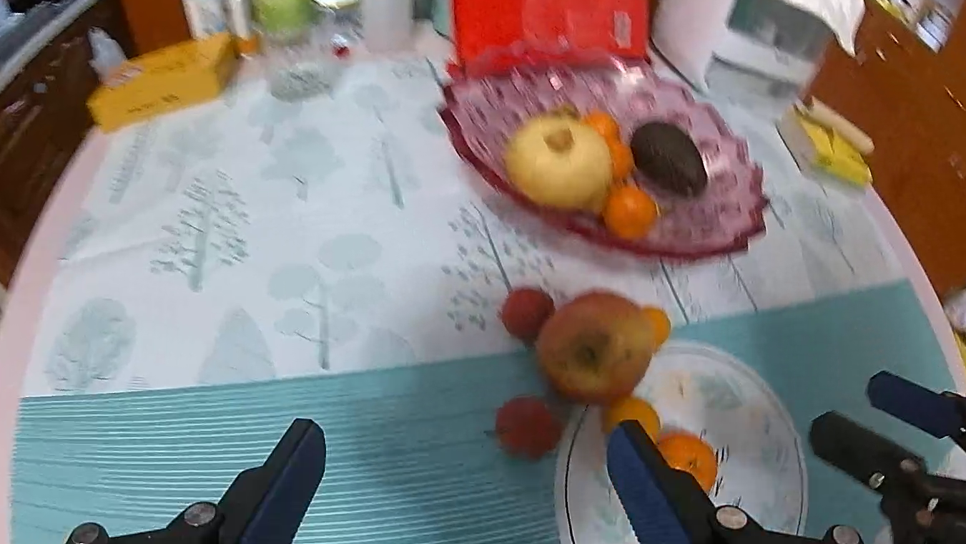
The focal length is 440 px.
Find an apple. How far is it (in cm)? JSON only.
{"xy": [596, 344], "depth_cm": 21.8}
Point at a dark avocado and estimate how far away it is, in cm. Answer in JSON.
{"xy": [668, 157], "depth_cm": 31.6}
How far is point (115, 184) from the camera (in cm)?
33.4
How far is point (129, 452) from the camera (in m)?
0.215
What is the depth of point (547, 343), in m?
0.234
